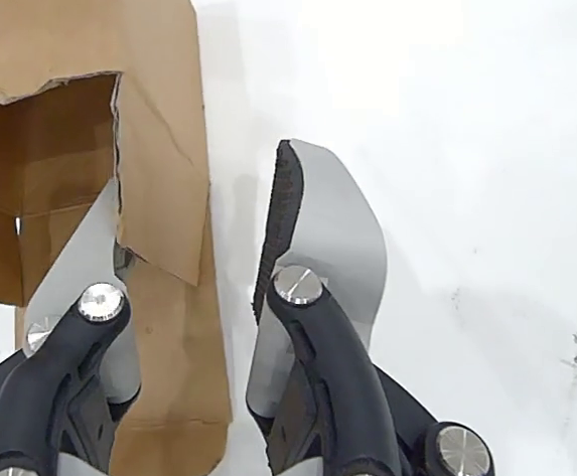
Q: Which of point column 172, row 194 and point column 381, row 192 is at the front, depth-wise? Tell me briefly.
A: Pretty sure it's point column 172, row 194.
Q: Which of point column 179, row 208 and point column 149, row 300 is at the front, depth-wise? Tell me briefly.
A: Pretty sure it's point column 179, row 208.
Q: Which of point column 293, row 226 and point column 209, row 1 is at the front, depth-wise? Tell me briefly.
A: Pretty sure it's point column 293, row 226.
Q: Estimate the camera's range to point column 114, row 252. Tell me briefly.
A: 94 mm or so.
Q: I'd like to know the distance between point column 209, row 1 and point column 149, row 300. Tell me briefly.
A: approx 128 mm
